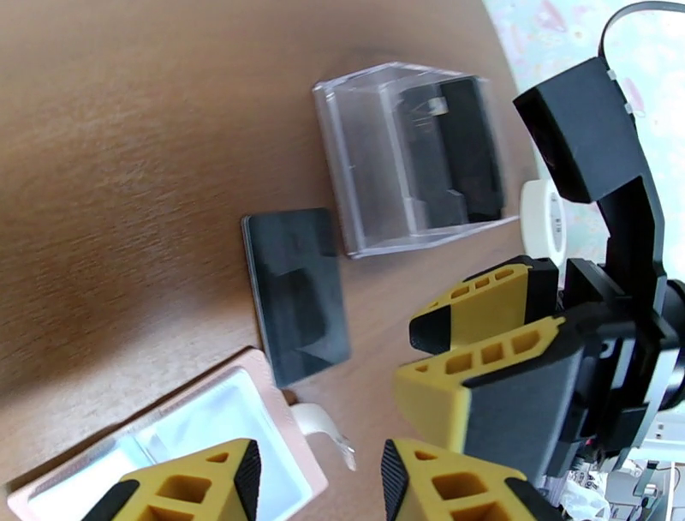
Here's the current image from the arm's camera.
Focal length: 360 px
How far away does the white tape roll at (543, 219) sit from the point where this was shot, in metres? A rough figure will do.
Roughly 0.37 metres
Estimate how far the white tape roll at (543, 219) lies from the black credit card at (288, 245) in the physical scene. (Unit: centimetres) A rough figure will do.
Roughly 34 centimetres
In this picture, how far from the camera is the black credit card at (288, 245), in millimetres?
Roughly 178 millimetres
